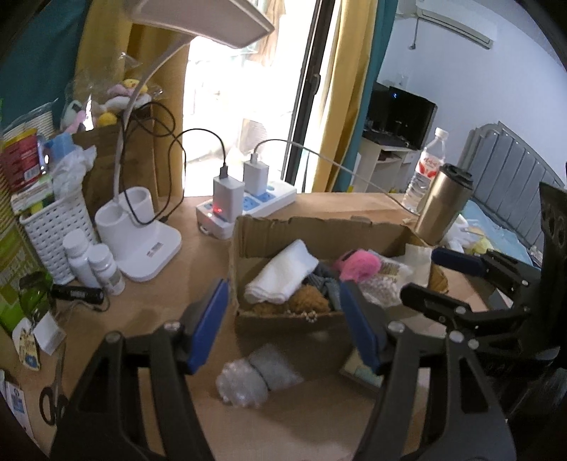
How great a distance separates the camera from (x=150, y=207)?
256 millimetres

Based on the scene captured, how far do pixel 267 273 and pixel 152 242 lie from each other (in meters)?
0.170

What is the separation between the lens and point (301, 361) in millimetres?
192

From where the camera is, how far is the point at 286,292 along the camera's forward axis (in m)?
0.193

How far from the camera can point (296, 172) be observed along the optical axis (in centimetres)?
132.3

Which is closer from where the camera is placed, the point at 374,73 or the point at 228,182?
the point at 228,182

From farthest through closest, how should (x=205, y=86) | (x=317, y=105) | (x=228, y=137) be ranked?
1. (x=228, y=137)
2. (x=205, y=86)
3. (x=317, y=105)

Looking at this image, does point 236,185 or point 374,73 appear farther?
point 374,73

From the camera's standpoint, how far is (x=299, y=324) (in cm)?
18.2

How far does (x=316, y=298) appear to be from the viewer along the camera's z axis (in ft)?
0.613

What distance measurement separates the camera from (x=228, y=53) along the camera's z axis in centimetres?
110.8

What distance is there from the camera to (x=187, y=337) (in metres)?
0.071

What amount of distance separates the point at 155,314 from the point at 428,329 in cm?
35.0

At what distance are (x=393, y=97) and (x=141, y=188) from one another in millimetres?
1916

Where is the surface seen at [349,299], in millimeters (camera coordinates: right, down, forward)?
(33, 34, 100)

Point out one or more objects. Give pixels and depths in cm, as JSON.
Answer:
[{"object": "table", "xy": [177, 284], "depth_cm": 23.8}]

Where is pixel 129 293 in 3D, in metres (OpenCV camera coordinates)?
(-0.184, 0.078, 0.207)

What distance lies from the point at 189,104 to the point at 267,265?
1.757m
